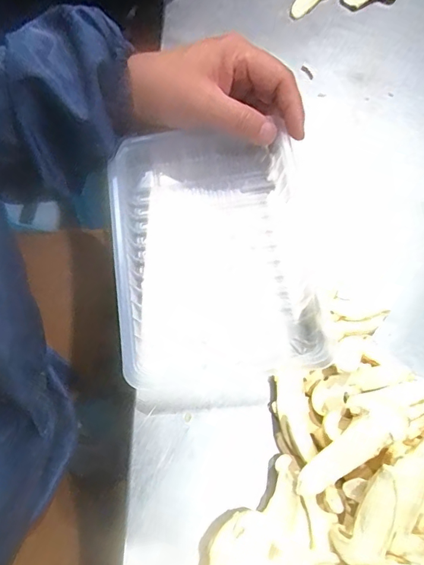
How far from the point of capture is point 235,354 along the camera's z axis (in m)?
0.33

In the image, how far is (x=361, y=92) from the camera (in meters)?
0.47

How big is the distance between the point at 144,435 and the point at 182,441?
27 mm

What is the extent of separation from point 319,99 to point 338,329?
0.24m

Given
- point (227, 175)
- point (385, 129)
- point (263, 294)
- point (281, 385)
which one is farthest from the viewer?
point (385, 129)

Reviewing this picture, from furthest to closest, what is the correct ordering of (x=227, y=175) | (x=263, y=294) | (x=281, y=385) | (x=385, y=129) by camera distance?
(x=385, y=129) → (x=227, y=175) → (x=263, y=294) → (x=281, y=385)

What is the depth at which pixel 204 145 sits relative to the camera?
393mm

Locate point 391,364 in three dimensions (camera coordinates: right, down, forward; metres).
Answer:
(0.126, 0.060, 0.327)

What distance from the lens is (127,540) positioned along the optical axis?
27.6 cm

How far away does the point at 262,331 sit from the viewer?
0.34 meters

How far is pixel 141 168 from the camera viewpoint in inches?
15.47

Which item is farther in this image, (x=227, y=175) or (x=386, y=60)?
(x=386, y=60)

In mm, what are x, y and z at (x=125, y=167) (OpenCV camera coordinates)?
(-72, -92, 385)

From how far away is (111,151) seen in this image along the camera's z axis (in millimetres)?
372

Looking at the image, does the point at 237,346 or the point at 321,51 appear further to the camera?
the point at 321,51

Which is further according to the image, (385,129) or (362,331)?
(385,129)

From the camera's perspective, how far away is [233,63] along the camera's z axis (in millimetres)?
368

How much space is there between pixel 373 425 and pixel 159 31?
1.428ft

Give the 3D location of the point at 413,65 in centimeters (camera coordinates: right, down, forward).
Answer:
(19.5, -20.7, 50.0)

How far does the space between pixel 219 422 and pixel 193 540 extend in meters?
0.08

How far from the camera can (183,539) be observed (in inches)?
10.90

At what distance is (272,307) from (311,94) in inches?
9.00

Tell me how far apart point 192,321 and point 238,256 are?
67 mm
